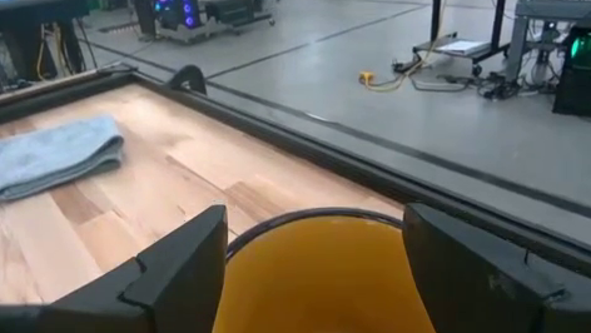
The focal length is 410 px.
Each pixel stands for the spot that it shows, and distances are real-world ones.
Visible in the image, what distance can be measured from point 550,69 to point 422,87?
2.576 ft

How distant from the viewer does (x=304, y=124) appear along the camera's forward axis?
8.272ft

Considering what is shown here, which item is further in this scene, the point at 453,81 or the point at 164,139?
the point at 453,81

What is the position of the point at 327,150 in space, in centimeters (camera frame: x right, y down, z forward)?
(3.3, -1.7, 43.7)

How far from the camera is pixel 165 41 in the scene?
460.9 centimetres

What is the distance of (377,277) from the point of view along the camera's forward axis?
212mm

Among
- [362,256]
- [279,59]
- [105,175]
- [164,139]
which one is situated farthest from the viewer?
[279,59]

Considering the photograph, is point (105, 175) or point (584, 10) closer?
point (105, 175)

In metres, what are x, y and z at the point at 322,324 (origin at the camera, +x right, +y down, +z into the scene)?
(0.015, 0.091, 0.240)

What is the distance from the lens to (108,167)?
469 mm

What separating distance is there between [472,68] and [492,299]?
328.2 cm

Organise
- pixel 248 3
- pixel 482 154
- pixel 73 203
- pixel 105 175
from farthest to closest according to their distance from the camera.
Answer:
pixel 248 3, pixel 482 154, pixel 105 175, pixel 73 203

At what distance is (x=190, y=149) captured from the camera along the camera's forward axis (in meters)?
0.492

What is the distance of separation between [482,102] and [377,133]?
0.780 m

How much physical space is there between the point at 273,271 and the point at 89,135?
0.393m

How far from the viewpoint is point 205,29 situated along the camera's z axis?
4412 mm

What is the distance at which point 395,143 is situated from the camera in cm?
224.7

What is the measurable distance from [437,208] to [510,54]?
2.761m

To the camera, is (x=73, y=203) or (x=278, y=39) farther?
(x=278, y=39)

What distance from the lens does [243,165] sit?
450mm

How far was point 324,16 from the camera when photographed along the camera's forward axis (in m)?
4.892

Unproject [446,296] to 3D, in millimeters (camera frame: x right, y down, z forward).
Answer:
(31, 27, 87)

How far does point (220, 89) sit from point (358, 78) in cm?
108.1
